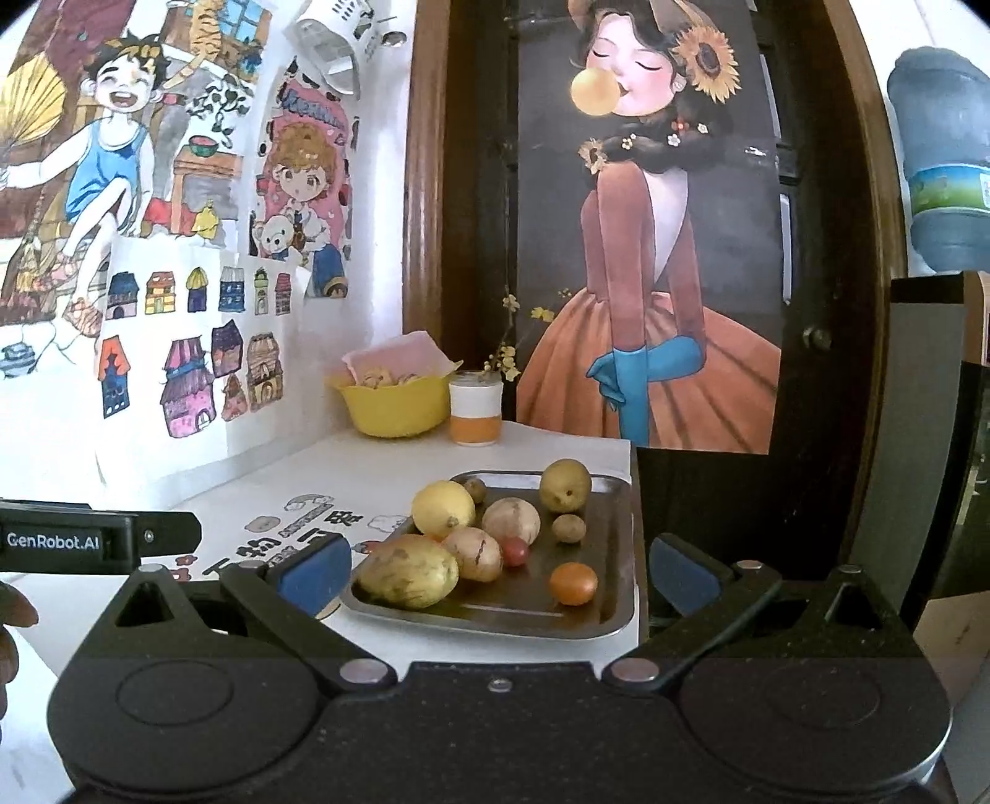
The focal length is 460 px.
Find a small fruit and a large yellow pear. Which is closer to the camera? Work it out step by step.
Small fruit: pixel (565, 481), depth ≈ 44.0 cm
Large yellow pear: pixel (445, 506), depth ≈ 39.0 cm
Comparison: 39.0 < 44.0
Answer: large yellow pear
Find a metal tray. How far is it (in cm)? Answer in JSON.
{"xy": [517, 604], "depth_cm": 31.0}
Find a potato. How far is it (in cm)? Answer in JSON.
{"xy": [410, 571], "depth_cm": 28.2}
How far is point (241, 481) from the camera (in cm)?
53.0
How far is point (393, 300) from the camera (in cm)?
85.1
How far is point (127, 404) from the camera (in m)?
0.37
